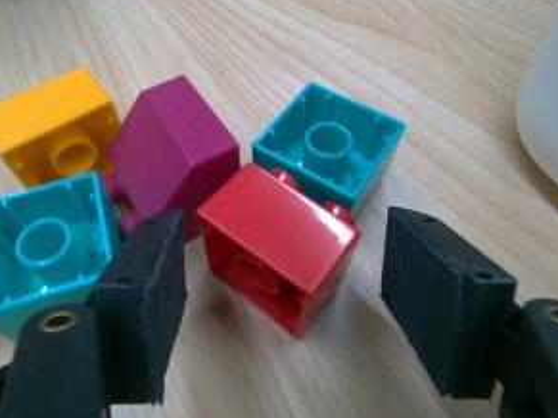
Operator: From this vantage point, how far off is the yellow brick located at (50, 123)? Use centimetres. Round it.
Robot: The depth of the yellow brick located at (50, 123) is 11 cm.
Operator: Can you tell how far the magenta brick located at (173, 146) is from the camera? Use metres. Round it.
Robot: The magenta brick located at (173, 146) lies at roughly 0.10 m from the camera.
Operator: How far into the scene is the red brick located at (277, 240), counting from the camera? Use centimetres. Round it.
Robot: Seen from the camera, the red brick located at (277, 240) lies at a depth of 9 cm.
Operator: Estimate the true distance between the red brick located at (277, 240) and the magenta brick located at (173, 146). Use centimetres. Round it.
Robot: The estimated distance from the magenta brick located at (173, 146) to the red brick located at (277, 240) is 4 cm.
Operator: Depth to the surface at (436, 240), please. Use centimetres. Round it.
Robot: The estimated depth of the surface at (436, 240) from the camera is 8 cm.
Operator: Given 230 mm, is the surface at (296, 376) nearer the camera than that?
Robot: Yes
